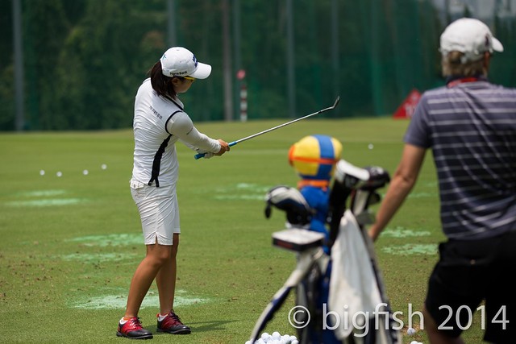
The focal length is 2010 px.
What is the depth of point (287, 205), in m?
9.187
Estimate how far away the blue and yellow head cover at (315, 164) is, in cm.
952.3
